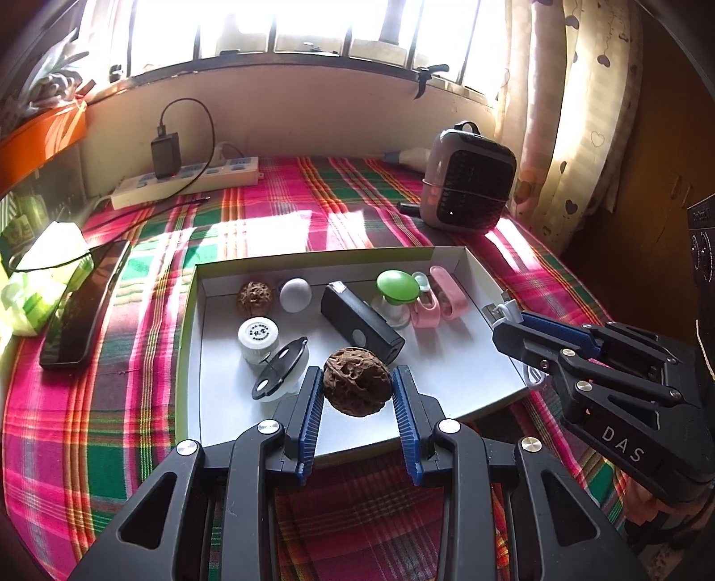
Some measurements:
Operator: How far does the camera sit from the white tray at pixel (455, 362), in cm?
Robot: 19.9 cm
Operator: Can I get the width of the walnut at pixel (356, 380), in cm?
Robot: 2.8 cm
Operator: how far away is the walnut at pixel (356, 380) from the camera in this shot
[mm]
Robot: 107 mm
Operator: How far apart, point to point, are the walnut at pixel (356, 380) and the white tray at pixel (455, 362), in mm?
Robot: 120 mm
